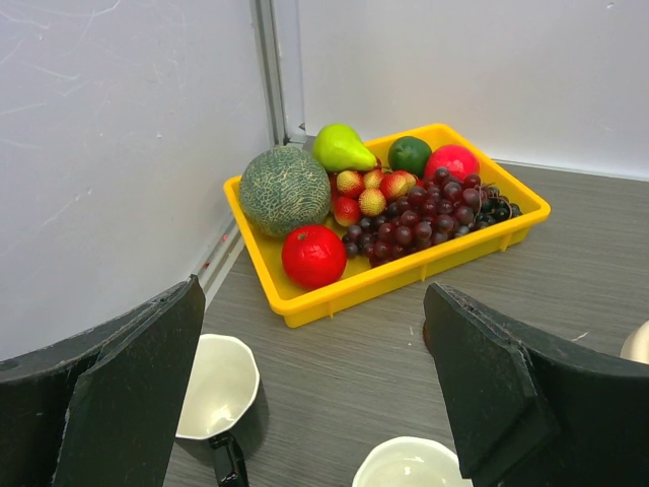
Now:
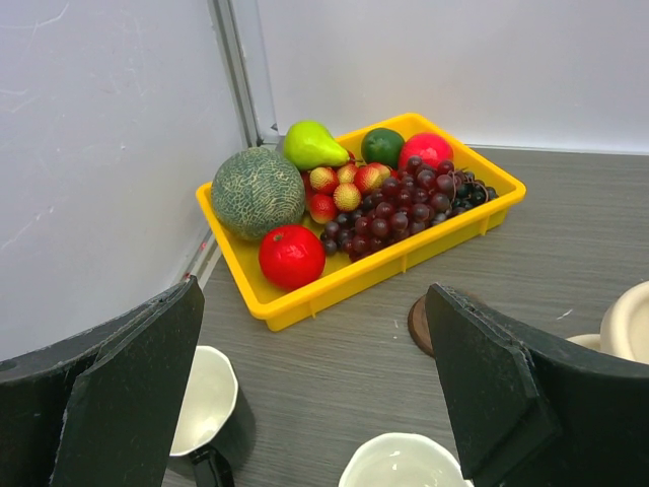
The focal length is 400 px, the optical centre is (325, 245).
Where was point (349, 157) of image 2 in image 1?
[376, 163]
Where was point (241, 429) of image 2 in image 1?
[258, 420]
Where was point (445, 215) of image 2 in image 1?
[468, 228]
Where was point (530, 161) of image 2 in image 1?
[556, 181]
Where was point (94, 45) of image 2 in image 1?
[143, 36]
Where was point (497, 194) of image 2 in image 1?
[521, 211]
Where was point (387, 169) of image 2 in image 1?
[413, 178]
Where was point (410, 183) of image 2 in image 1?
[436, 193]
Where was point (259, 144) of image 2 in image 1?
[285, 142]
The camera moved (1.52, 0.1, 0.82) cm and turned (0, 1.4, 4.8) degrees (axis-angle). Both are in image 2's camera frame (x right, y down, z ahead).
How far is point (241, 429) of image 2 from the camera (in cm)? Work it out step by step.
Same point in image 1: (258, 420)
Lens distortion: small
With the camera's turn undone = (258, 420) rotated by (0, -1.4, -4.8) degrees = (263, 426)
Disparity in x = 263 - 241 = 22 px
Pixels from centre = 263 - 325 = -62 px
Depth = (focal length * move right - pixels from centre * move ahead) / disparity = (400 * 1.52 - (-62) * 0.82) / 22 = (608 - (-50.84)) / 22 = 658.84 / 22 = 29.9 cm
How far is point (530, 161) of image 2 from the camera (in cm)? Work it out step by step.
Same point in image 1: (556, 181)
Lens distortion: small
With the camera's turn undone = (556, 181) rotated by (0, -1.4, -4.8) degrees = (537, 163)
Disparity in x = 537 - 530 = 7 px, too small to triangulate
Depth by eye: about 62.9 cm
